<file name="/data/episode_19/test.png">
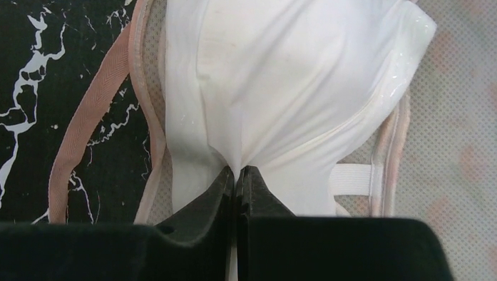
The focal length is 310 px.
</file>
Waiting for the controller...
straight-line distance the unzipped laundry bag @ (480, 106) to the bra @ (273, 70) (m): 0.174
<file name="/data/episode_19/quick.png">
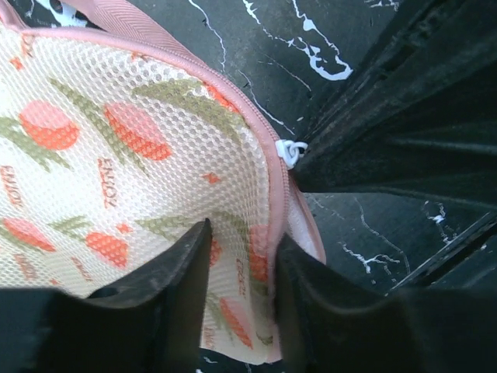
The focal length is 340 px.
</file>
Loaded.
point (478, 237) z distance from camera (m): 0.235
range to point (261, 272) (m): 0.124
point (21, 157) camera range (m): 0.154
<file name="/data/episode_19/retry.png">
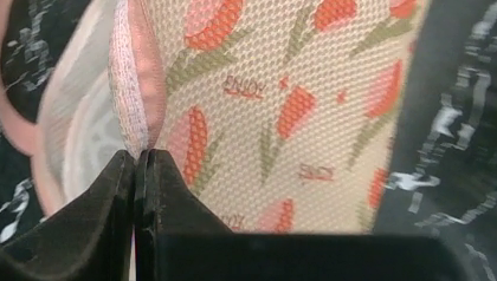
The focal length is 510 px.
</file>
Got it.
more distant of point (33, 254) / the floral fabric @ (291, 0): floral fabric @ (291, 0)
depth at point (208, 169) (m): 0.174
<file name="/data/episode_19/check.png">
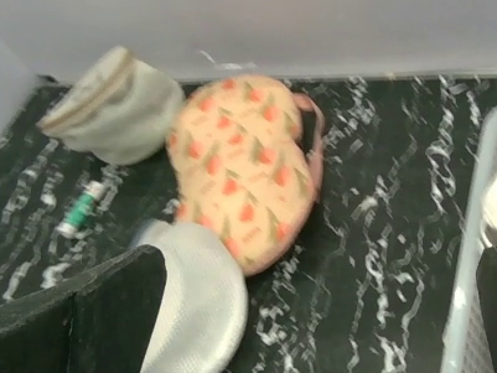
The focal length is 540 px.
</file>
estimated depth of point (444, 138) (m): 0.626
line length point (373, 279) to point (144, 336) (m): 0.445
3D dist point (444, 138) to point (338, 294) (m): 0.235
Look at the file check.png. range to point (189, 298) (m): 0.554
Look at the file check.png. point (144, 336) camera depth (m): 0.140
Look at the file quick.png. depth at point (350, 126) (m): 0.089
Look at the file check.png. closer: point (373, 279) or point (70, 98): point (373, 279)
